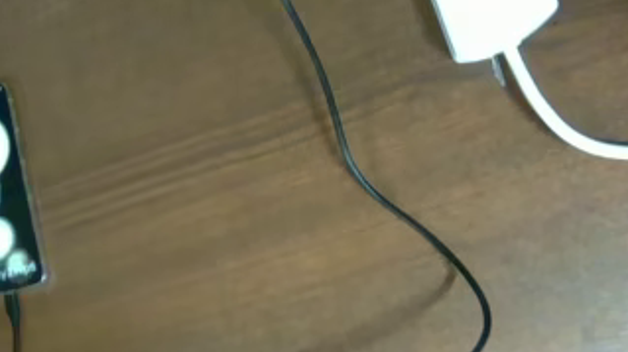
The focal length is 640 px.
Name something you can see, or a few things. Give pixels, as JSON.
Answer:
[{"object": "cable", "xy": [380, 201]}]

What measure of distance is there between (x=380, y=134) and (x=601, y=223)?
146mm

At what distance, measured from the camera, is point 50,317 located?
0.470 metres

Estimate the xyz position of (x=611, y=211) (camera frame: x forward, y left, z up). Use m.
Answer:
(0.429, -0.182, -0.023)

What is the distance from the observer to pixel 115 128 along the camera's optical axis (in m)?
0.476

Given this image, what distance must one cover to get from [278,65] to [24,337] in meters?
0.288

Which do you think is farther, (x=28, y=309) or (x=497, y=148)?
(x=28, y=309)

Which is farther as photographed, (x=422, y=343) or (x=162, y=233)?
(x=162, y=233)

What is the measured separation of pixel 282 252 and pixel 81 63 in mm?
216

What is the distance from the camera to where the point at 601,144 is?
1.389 ft

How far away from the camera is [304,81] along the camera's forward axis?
46.1 cm

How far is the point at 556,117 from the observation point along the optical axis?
0.425 meters

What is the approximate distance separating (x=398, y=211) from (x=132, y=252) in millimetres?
195

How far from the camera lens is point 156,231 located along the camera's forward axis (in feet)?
1.526

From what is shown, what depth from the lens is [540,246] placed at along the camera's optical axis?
43.3cm

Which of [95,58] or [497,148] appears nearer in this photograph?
[497,148]

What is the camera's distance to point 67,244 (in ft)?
1.554

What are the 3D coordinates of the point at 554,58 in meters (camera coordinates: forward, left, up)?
(0.440, -0.150, 0.075)
